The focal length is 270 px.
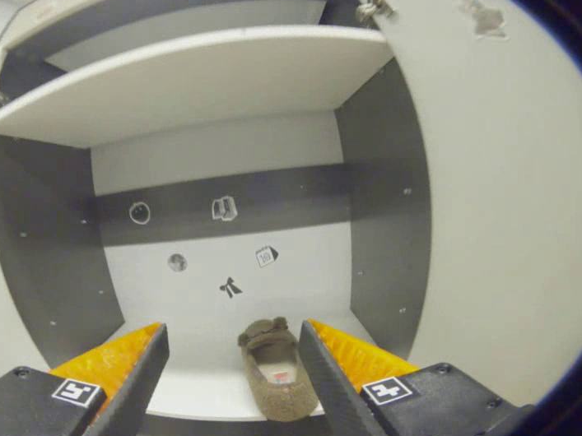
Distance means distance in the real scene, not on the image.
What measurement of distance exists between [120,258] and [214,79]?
1.430 feet

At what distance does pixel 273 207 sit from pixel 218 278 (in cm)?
19.5

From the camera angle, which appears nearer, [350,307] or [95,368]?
[95,368]

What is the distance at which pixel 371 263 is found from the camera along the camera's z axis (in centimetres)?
41.3

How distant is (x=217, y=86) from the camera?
0.279 m

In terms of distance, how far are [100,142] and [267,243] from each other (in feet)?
1.352

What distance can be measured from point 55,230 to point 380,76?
0.526 meters

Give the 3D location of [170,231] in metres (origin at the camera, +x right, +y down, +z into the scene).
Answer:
(-0.232, 0.030, 0.472)

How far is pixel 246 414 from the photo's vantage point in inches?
9.72

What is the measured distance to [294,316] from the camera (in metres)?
0.531

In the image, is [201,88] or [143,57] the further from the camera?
[201,88]

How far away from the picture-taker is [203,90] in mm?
283

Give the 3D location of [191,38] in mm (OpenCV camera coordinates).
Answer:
(-75, -184, 169)

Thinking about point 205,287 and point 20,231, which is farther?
point 205,287

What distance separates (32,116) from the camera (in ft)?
0.566

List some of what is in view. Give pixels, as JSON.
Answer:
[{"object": "shoe", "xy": [277, 381]}]

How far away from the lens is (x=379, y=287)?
0.384 m

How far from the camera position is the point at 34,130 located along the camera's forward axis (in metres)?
0.209
